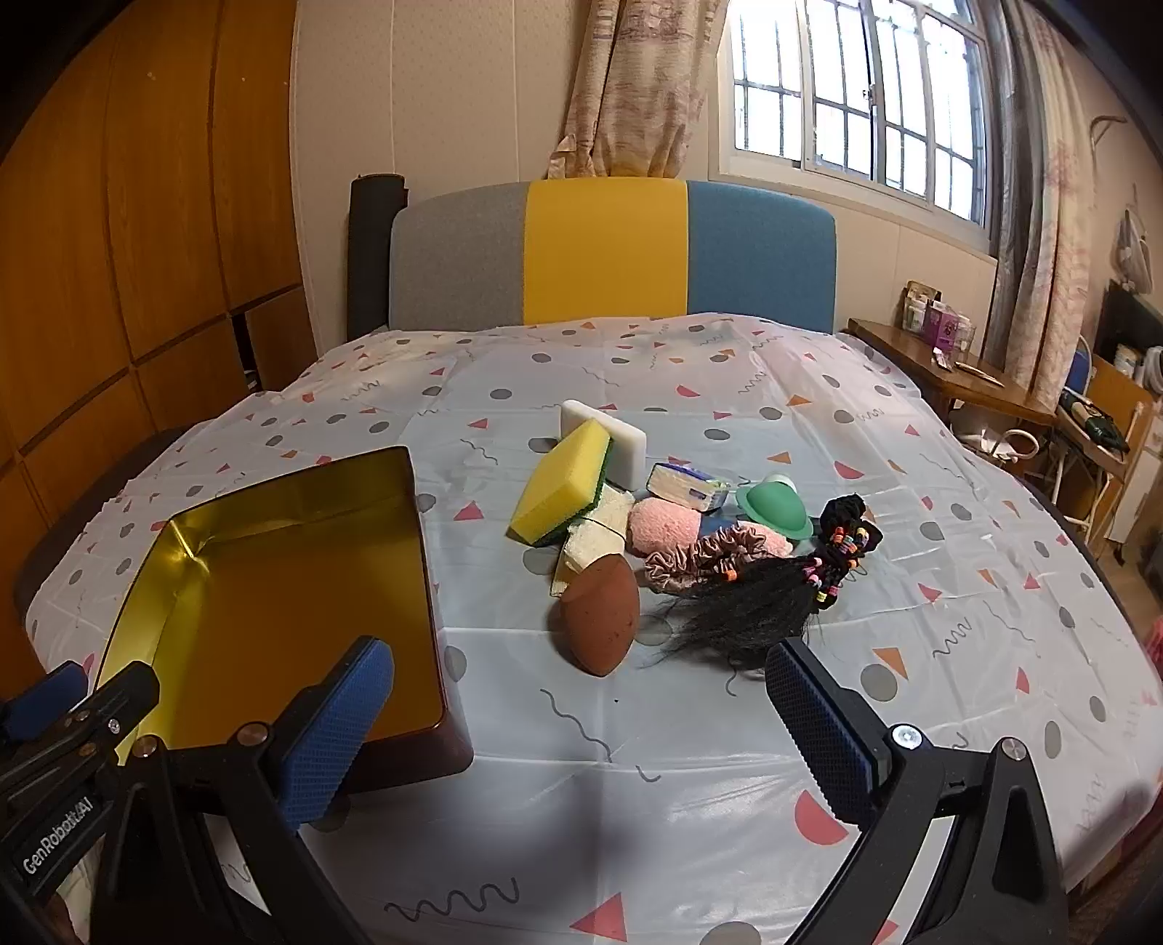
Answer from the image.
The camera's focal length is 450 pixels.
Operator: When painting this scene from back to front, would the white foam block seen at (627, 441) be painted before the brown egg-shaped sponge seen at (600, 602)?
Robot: yes
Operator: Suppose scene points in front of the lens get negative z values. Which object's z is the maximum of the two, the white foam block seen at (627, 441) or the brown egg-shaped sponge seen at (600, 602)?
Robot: the brown egg-shaped sponge
